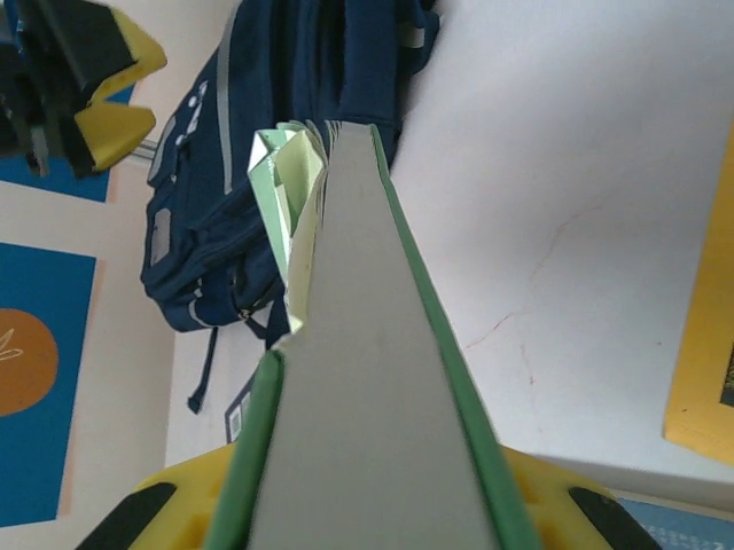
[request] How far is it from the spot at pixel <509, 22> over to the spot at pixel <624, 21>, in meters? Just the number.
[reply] 0.075
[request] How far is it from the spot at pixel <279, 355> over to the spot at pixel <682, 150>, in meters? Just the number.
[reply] 0.193
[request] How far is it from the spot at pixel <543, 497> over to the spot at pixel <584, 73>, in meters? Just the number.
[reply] 0.224
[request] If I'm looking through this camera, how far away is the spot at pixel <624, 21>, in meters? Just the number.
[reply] 0.210
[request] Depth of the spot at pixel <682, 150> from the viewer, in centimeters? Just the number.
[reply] 18.1
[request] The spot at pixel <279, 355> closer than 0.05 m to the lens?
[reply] Nope.
